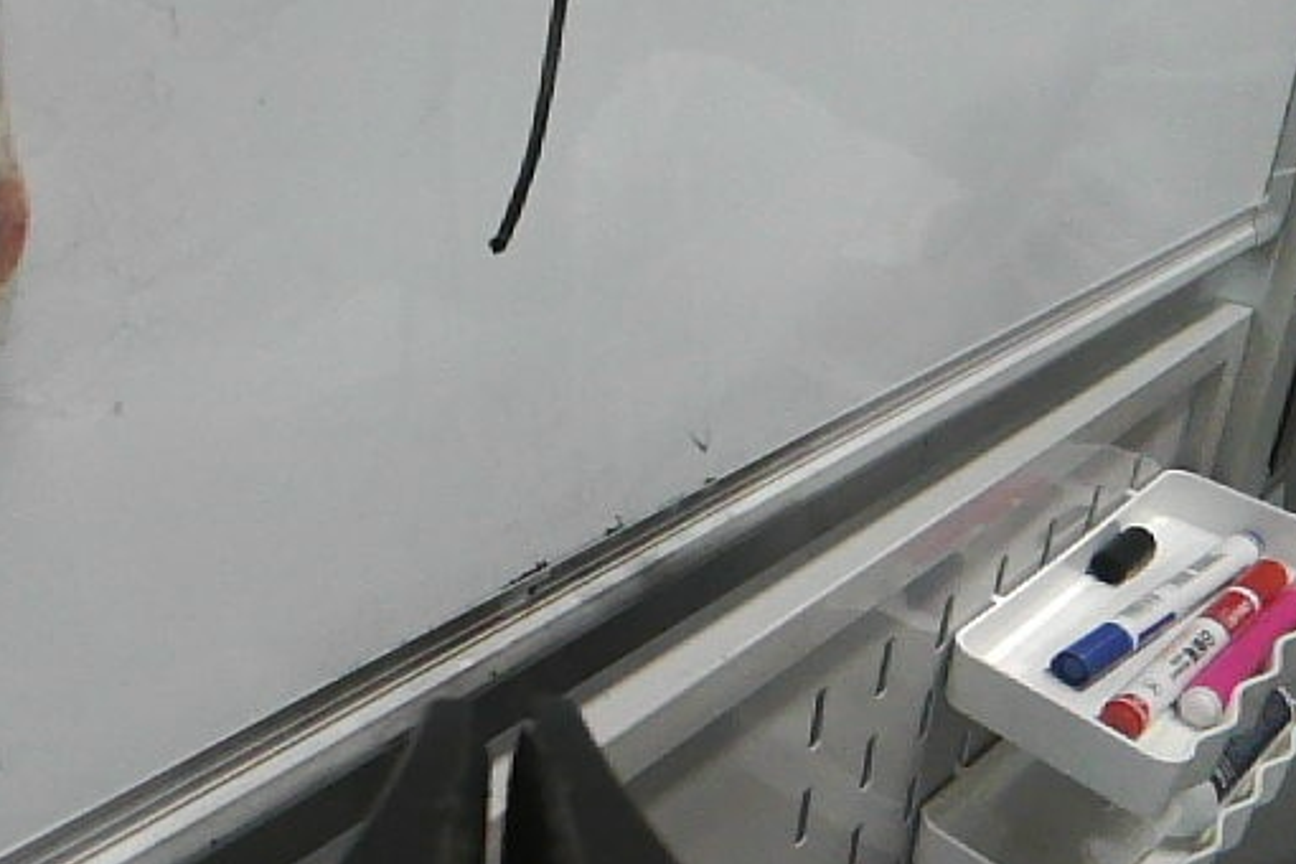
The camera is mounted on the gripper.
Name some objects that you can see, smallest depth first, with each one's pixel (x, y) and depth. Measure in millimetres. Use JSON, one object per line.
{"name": "blue marker", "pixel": [1129, 631], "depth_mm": 496}
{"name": "black marker cap", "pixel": [1129, 550], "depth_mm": 543}

